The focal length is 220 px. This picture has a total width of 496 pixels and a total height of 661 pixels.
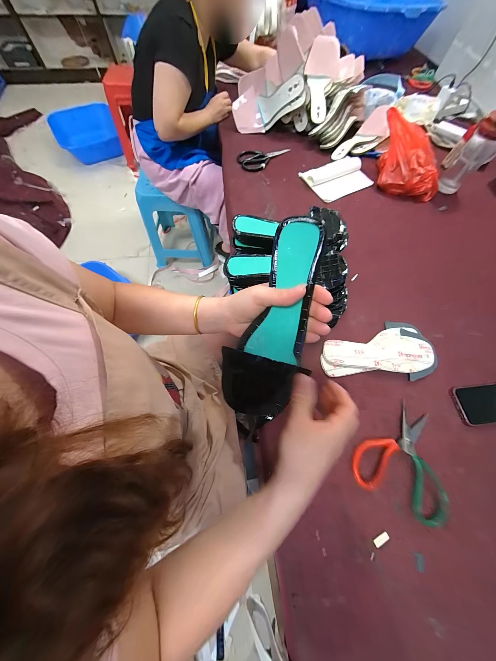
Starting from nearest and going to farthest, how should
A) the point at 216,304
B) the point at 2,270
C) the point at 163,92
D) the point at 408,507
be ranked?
the point at 2,270 < the point at 216,304 < the point at 408,507 < the point at 163,92

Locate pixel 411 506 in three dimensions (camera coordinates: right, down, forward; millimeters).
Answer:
(284, 307, 376)

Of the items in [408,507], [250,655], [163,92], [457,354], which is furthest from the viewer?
[250,655]

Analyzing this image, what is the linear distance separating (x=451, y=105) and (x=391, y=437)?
1.302 meters

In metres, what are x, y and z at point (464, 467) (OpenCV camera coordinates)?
(0.404, 0.257, 0.405)

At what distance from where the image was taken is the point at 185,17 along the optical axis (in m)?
0.620

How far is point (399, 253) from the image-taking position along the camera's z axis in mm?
609

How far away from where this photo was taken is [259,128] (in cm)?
79.2

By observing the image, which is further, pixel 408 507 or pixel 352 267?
pixel 352 267

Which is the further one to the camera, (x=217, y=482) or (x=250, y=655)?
(x=250, y=655)

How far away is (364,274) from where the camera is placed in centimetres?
57.7

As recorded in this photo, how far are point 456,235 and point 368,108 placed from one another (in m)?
0.589

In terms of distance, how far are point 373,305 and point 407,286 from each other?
0.121 m

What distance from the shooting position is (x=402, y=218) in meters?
0.664

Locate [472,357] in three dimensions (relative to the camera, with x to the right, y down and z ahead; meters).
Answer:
(0.500, 0.059, 0.483)

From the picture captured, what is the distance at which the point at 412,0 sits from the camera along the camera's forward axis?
89.5 cm

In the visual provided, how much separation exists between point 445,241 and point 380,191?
25.2cm

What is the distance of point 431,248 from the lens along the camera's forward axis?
2.040ft

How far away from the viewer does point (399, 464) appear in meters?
0.404

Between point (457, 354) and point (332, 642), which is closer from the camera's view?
point (332, 642)

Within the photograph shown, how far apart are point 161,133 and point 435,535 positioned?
1.256m

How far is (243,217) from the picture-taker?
1.543 ft

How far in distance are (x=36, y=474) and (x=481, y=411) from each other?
2.176 ft
